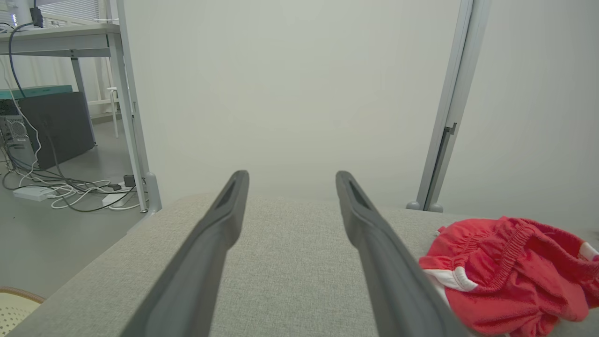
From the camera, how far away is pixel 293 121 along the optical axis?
28.41 inches

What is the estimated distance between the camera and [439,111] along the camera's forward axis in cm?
64.0

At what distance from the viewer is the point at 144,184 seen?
1.029 m

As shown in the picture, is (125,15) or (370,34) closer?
(370,34)

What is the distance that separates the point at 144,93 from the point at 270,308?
83.7 cm

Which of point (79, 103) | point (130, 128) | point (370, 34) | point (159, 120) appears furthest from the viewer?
point (79, 103)

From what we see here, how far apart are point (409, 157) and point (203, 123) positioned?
68.0 centimetres

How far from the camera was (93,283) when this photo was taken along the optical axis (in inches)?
10.81

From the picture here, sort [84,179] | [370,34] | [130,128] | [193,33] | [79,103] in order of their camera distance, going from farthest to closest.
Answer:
1. [79,103]
2. [84,179]
3. [130,128]
4. [193,33]
5. [370,34]

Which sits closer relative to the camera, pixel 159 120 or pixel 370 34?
pixel 370 34

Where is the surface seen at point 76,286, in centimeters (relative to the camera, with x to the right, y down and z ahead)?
(-27.8, 15.4, 27.0)

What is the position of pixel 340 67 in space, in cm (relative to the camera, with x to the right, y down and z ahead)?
(12.1, -27.3, 64.6)

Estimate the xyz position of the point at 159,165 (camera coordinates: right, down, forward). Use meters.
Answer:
(-0.534, 0.007, 0.874)

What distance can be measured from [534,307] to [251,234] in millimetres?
336

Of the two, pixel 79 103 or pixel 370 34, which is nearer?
pixel 370 34

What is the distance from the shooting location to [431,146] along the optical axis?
0.677 metres

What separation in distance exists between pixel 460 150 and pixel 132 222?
1333mm

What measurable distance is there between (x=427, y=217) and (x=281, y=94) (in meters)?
0.512

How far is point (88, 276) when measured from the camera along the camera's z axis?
0.289m

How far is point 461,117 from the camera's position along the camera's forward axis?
63.4 centimetres

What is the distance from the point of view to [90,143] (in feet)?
5.705

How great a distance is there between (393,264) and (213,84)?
0.780m

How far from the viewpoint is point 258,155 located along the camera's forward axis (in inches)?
30.83
